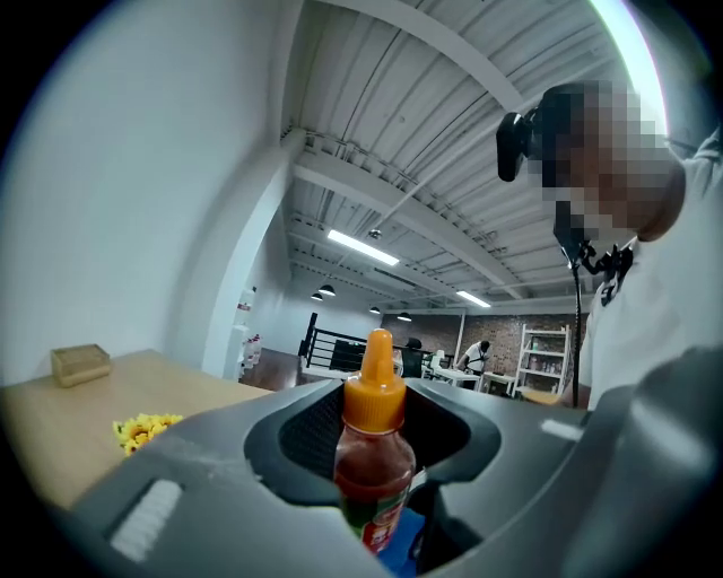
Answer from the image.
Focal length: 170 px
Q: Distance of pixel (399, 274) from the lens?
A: From where the picture was taken, pixel (399, 274) is about 398.2 cm away.
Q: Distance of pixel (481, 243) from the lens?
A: From where the picture was taken, pixel (481, 243) is about 239.3 cm away.
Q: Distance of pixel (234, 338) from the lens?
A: From where the picture was taken, pixel (234, 338) is about 155.5 cm away.
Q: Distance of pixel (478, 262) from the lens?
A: From where the picture was taken, pixel (478, 262) is about 235.7 cm away.
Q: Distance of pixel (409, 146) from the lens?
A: From where the picture was taken, pixel (409, 146) is about 133.9 cm away.
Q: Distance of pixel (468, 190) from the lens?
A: From where the picture was taken, pixel (468, 190) is about 160.0 cm away.
